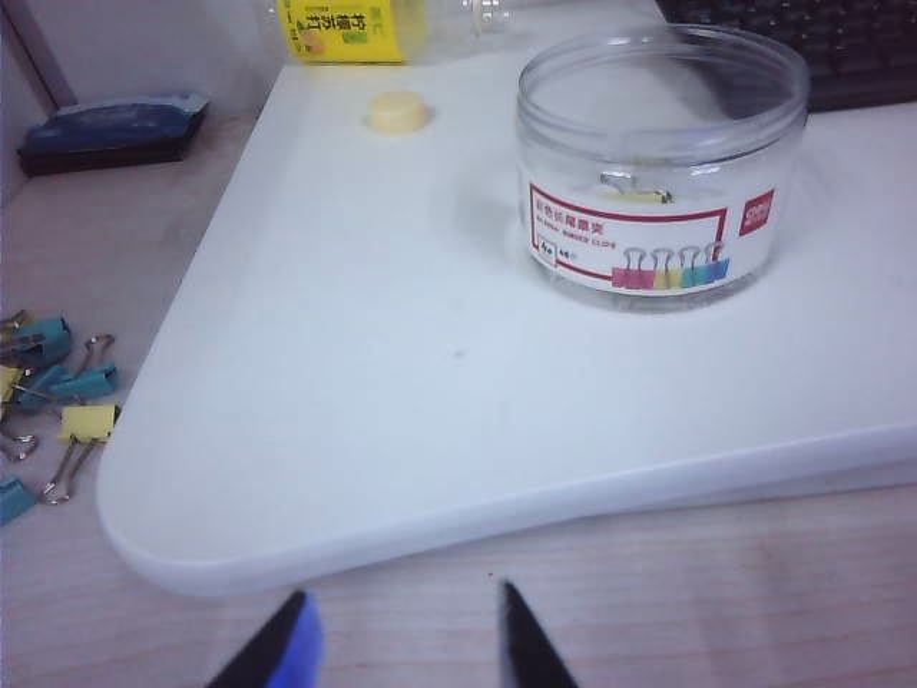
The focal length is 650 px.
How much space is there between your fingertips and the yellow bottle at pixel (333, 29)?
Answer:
It's 0.433 m.
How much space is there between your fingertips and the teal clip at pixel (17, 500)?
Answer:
It's 0.247 m.
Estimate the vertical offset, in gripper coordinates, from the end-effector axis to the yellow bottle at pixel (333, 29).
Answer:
Move 0.053 m up.
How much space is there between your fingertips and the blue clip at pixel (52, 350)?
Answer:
It's 0.314 m.
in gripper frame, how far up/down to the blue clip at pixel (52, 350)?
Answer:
Move 0.083 m down.
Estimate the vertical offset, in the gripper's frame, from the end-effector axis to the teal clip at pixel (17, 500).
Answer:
Move 0.106 m down.
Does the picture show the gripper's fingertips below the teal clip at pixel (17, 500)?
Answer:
Yes.
